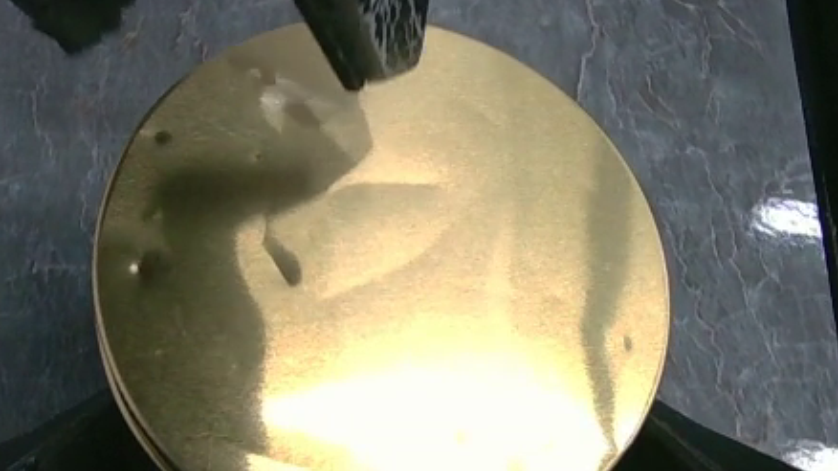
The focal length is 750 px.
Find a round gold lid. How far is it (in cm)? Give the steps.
Position in the image: (385, 318)
Edges: (94, 294), (668, 302)
Span in pixels = sqrt((668 - 94)^2 + (302 - 294)^2) = 574 px
Physical span: about 7.9 cm
Distance = focal length * physical span / span in pixels = 750 * 7.9 / 574 = 10.3 cm
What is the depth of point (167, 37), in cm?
19.2
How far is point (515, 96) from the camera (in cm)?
11.7
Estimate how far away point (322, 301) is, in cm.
10.0
